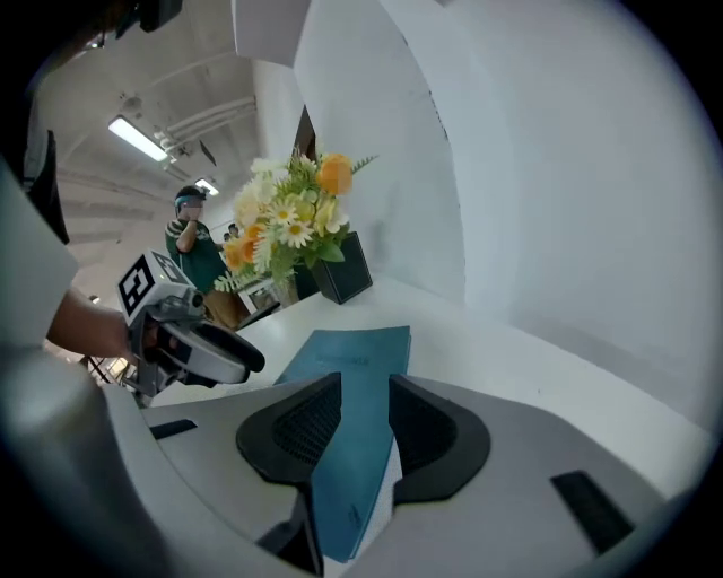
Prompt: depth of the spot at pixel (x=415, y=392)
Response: ~3.1 inches

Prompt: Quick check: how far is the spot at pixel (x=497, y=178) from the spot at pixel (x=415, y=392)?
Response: ~11.1 inches

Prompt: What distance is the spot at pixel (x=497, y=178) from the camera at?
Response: ~7.0 inches

